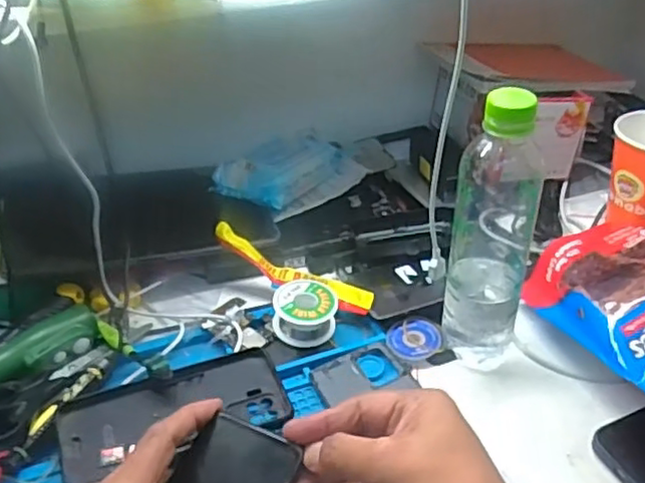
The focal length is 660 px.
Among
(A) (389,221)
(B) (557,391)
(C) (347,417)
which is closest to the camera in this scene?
(C) (347,417)

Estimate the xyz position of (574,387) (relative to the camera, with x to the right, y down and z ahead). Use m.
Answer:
(0.202, 0.117, 0.519)

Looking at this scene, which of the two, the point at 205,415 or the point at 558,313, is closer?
the point at 205,415

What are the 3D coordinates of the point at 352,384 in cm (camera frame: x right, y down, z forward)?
(2.4, 11.5, 52.6)

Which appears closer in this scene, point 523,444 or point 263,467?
point 263,467

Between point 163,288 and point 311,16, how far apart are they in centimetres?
37.3

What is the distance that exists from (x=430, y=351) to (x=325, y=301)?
0.098 meters

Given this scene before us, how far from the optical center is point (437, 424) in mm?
356

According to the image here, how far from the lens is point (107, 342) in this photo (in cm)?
56.3

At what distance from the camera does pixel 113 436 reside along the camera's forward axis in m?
0.477

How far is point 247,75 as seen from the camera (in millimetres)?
789

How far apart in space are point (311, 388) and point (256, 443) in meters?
0.122

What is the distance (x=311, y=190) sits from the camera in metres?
0.713

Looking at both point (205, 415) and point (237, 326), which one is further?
point (237, 326)

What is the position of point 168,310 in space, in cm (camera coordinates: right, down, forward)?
(-14.2, 6.3, 60.8)

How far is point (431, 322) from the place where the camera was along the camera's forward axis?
56.4 centimetres

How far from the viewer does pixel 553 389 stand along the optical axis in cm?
52.3

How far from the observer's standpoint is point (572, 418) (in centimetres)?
49.9

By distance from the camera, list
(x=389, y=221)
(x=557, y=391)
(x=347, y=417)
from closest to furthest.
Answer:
(x=347, y=417) < (x=557, y=391) < (x=389, y=221)

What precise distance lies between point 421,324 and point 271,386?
142mm

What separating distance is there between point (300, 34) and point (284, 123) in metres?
0.109

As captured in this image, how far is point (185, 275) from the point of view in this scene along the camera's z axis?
0.644 metres
